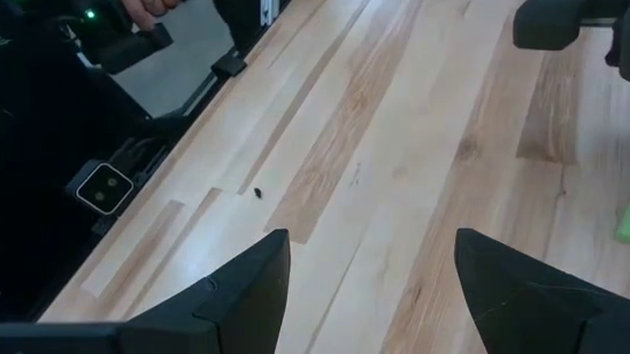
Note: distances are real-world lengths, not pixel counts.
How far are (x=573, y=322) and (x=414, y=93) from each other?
1.035 ft

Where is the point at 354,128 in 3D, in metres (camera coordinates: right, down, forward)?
(0.038, -0.047, 0.355)

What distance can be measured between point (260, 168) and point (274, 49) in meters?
0.20

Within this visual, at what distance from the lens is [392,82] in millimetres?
372

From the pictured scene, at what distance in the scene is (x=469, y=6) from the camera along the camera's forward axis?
0.40m

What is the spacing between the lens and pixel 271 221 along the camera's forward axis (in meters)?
0.33

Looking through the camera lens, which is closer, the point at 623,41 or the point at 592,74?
the point at 623,41

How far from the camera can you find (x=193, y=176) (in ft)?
1.33

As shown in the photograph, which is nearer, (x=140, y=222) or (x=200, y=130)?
(x=140, y=222)

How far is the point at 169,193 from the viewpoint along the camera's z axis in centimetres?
40.5

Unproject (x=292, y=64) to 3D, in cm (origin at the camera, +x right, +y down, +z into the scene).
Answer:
(-2.7, -13.7, 45.9)

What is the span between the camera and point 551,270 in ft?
0.24

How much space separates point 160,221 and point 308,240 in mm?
173

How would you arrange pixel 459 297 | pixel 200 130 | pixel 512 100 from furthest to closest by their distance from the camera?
1. pixel 200 130
2. pixel 512 100
3. pixel 459 297

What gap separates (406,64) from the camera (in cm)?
37.9

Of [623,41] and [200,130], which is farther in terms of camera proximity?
[200,130]

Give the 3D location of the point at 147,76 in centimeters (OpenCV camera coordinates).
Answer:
(-113.3, -68.4, 259.4)

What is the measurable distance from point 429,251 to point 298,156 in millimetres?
159

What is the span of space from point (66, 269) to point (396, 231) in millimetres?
346

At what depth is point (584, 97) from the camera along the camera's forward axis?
27.6 centimetres

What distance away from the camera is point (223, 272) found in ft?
0.26

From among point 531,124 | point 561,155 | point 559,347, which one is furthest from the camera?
point 531,124

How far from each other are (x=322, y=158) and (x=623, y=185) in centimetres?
22.8
